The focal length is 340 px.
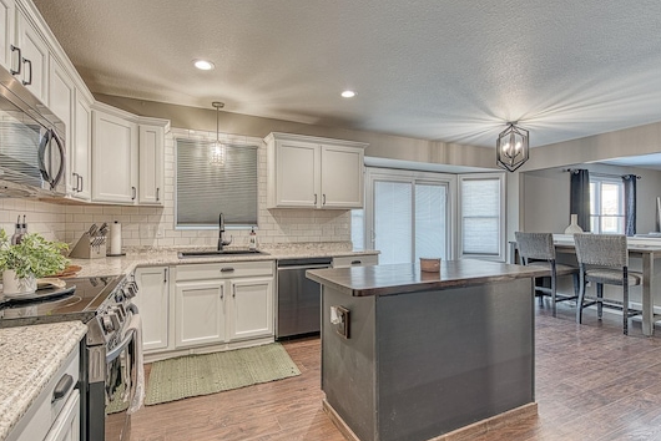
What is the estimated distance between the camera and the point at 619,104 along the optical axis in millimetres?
3679

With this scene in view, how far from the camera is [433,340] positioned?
187 cm

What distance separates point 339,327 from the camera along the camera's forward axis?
6.35 feet

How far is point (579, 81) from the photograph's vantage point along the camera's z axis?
10.1 ft

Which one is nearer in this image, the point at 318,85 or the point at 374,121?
the point at 318,85

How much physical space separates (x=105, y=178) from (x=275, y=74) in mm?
1676

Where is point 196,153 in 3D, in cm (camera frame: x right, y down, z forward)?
(-144, -72, 352)

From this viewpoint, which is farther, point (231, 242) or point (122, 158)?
point (231, 242)

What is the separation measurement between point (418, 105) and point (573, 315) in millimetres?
3328

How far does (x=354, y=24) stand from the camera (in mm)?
2136

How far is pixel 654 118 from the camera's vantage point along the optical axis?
4264mm

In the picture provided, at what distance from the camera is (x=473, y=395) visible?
202 centimetres

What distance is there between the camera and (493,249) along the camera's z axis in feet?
19.3

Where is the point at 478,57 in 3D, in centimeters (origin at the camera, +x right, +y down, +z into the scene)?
(111, -123, 264)

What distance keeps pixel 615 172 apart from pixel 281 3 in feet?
23.8

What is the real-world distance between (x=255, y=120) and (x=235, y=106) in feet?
1.16

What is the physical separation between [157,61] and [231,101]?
2.98 ft

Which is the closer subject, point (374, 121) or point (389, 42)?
point (389, 42)

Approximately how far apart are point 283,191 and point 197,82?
1365mm

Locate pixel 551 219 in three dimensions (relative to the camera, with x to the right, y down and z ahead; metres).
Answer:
(3.81, -0.01, 6.13)

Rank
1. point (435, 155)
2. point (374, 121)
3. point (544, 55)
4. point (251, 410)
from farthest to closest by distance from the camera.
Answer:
point (435, 155) → point (374, 121) → point (544, 55) → point (251, 410)

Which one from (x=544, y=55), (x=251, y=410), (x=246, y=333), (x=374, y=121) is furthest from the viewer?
(x=374, y=121)

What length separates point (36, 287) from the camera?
55.6 inches
